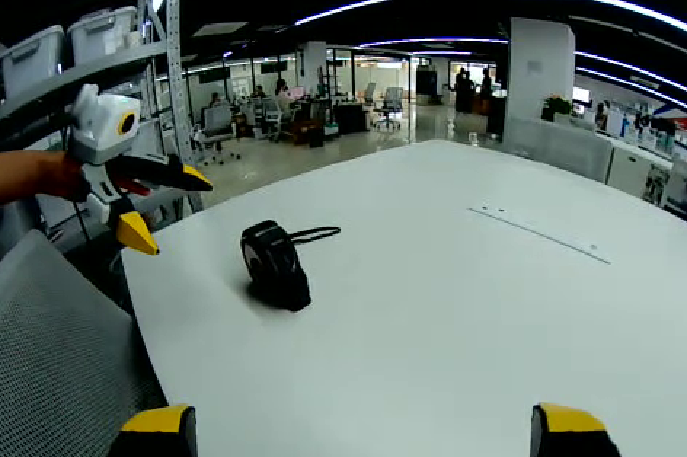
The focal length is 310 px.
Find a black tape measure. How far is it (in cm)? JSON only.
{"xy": [271, 261], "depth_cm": 32.5}
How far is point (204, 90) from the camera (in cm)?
472.0
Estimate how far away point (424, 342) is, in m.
0.299
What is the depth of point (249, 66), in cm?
492.7
